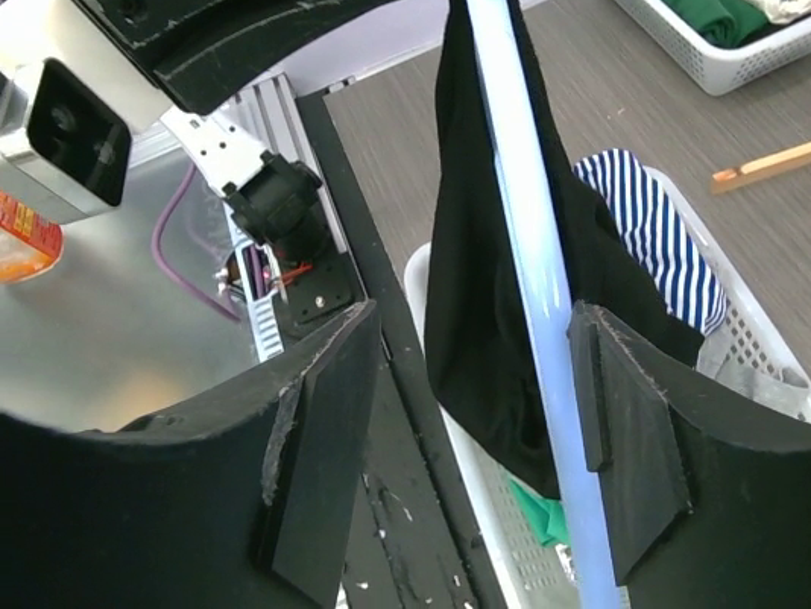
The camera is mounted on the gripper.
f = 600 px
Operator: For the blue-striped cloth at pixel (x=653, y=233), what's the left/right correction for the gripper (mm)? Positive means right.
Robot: 140
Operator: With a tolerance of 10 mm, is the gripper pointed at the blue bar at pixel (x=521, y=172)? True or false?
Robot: false
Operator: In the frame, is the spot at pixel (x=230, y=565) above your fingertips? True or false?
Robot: false
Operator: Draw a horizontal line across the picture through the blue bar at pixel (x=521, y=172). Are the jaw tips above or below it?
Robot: below
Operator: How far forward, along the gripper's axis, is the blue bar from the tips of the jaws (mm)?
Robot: 35
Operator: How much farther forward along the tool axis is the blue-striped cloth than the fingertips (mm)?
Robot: 245
